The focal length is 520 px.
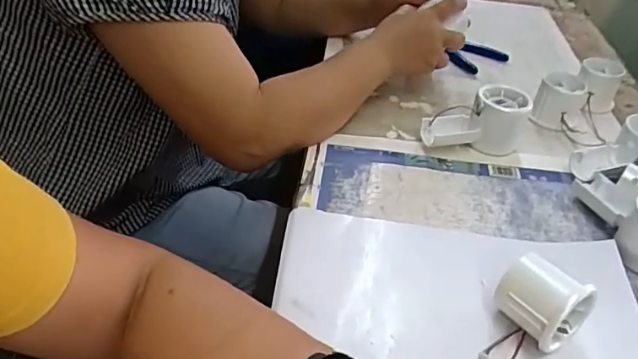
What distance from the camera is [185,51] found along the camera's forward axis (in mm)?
449

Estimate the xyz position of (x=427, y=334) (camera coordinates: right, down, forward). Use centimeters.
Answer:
(8.0, 11.5, 37.7)

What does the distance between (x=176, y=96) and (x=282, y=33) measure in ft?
1.200

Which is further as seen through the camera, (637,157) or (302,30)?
(302,30)

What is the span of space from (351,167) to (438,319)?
18.5 centimetres

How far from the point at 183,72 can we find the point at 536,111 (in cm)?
40.8

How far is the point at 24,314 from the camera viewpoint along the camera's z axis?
26.7cm

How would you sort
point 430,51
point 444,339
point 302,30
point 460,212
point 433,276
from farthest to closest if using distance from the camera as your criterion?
point 302,30, point 430,51, point 460,212, point 433,276, point 444,339

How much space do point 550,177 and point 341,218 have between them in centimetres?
24.0

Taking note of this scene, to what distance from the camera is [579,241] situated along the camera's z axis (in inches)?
18.39

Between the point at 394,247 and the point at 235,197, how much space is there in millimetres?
360

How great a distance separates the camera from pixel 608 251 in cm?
44.2

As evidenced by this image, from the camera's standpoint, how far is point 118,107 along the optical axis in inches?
21.39

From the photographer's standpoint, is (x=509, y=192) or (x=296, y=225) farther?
(x=509, y=192)

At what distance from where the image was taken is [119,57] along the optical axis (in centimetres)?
47.0

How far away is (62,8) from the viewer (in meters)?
0.448

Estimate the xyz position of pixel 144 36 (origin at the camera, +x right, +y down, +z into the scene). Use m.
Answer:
(-0.146, -0.120, 0.440)

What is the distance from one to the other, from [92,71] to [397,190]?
0.324 metres

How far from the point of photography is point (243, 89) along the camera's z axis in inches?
19.08

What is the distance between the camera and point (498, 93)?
0.558m

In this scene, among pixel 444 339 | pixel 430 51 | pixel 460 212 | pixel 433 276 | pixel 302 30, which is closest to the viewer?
pixel 444 339

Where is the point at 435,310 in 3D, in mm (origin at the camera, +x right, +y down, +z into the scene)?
(90, 101, 393)

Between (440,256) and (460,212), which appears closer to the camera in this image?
(440,256)
